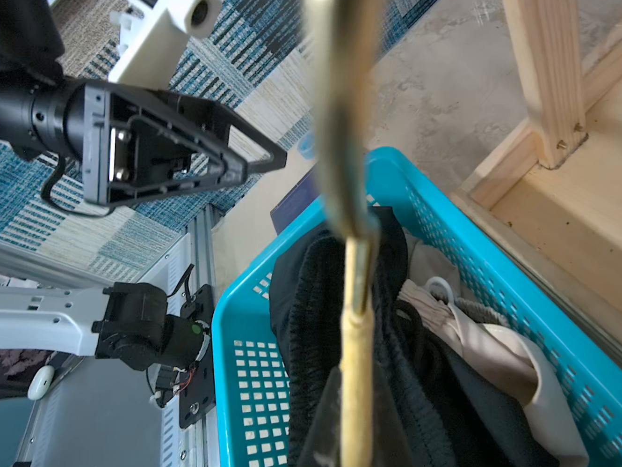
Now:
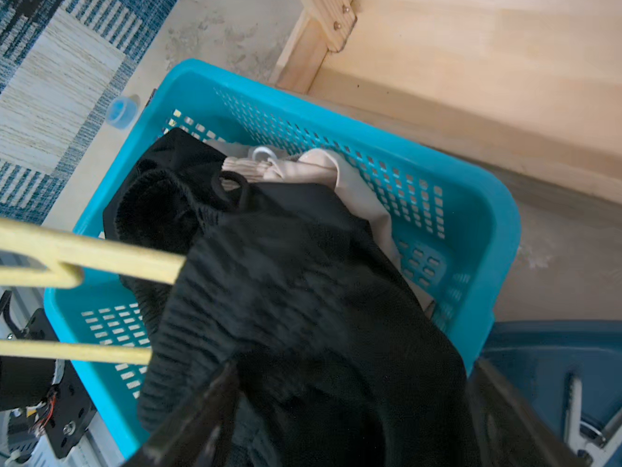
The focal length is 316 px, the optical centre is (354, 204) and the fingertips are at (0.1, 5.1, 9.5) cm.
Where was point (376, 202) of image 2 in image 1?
[572, 429]
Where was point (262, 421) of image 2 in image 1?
out of view
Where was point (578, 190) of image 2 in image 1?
out of view
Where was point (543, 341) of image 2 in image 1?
out of view
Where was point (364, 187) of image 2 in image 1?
[565, 408]
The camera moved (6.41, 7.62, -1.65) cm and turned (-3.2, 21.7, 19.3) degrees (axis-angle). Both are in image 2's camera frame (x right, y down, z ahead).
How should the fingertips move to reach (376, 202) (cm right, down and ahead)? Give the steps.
In image 1: (572, 429)
Lens distortion: small, but non-square pixels can throw off triangulation
Estimated depth ≈ 24.6 cm
Right of the camera = (x - centre x) × depth / focal length = (376 - 354) × 24.6 / 316 = 1.7 cm
Down from the camera = (y - centre y) × depth / focal length = (202 - 204) × 24.6 / 316 = -0.2 cm
Offset = (right, down, depth) - fingertips = (1.7, -0.2, 24.6) - (0.1, 5.1, 9.5) = (1.6, -5.3, 15.1) cm
Between the fingers? no
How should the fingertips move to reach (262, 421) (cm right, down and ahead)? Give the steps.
In image 1: out of view, so can't triangulate
Estimated depth ≈ 9.5 cm
Right of the camera ≈ -2.8 cm
Down from the camera ≈ 6.1 cm
Offset = (right, down, depth) - fingertips = (-2.8, 6.1, 9.5) - (0.1, 5.1, 9.5) = (-2.9, 1.0, 0.0) cm
Between the fingers? maybe
